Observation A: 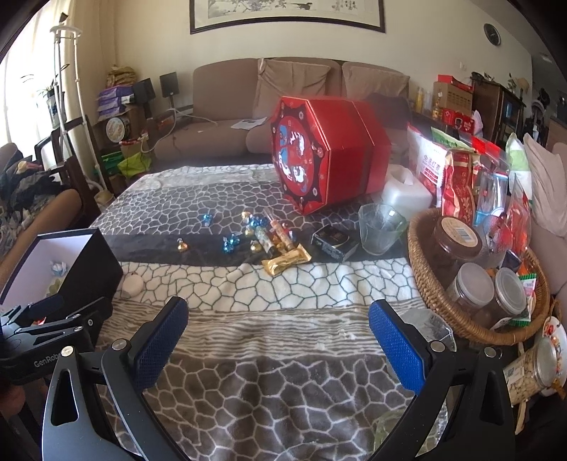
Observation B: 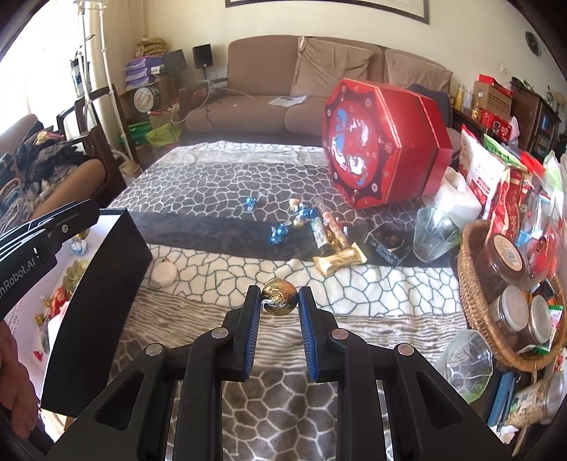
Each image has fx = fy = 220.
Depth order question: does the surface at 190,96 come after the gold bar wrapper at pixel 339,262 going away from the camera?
yes

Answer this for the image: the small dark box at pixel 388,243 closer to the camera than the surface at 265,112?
yes

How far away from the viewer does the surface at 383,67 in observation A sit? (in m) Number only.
1.225

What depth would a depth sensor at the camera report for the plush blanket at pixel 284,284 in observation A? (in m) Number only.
0.351

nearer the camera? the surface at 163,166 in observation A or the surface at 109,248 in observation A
surface at 109,248 in observation A

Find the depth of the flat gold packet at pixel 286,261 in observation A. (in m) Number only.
0.370

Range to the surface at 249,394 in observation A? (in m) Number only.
0.213

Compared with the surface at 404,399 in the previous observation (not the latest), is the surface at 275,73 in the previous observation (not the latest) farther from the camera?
yes

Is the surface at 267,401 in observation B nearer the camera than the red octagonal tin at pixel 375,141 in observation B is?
yes

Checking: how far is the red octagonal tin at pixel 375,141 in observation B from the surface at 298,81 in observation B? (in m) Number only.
1.272

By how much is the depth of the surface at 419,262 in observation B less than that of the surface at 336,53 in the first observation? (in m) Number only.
0.951

